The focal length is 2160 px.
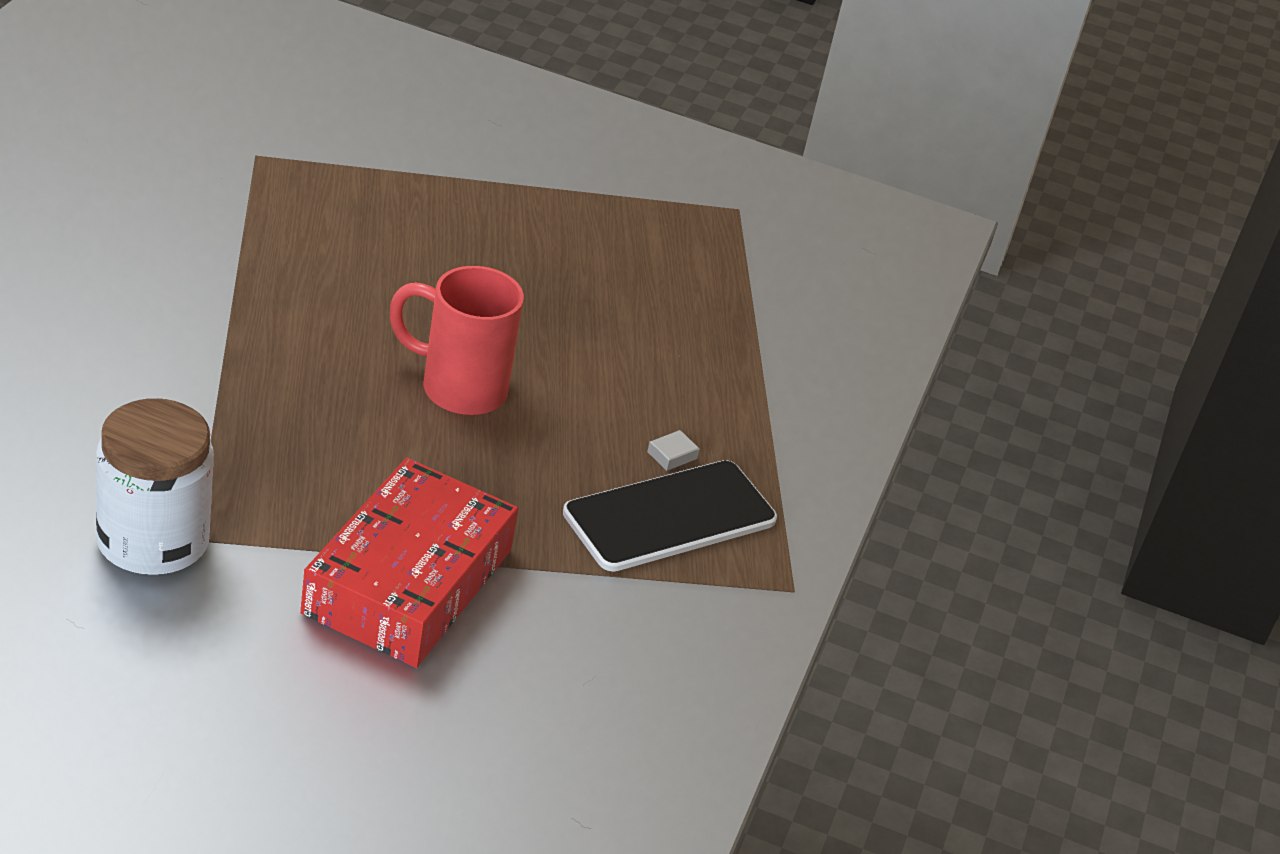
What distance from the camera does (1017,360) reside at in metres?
3.391

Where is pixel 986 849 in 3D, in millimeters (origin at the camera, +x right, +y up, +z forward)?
(420, -512, 2615)

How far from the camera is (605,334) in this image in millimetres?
1784

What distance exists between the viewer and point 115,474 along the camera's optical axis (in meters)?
1.437

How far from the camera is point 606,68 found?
12.657 ft

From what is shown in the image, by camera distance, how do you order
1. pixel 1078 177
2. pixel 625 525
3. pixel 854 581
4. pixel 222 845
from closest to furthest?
pixel 222 845
pixel 625 525
pixel 854 581
pixel 1078 177

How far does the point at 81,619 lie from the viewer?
145.1cm

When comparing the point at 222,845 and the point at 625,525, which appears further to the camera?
the point at 625,525

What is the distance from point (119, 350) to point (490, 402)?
289 mm

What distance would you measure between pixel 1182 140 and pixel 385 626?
288.6 centimetres

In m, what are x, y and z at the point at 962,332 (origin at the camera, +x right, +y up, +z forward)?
(0.511, 0.150, 3.424)

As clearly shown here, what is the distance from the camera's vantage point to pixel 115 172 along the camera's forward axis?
184.4 cm

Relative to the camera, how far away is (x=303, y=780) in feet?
4.523

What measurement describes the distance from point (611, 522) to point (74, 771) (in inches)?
17.25

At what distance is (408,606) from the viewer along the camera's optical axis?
1.448 metres

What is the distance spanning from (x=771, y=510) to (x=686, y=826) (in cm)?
31.5

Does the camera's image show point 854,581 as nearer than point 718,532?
No

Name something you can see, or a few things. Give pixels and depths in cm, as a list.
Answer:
- jar (154, 486): 143.5 cm
- phone (668, 515): 161.5 cm
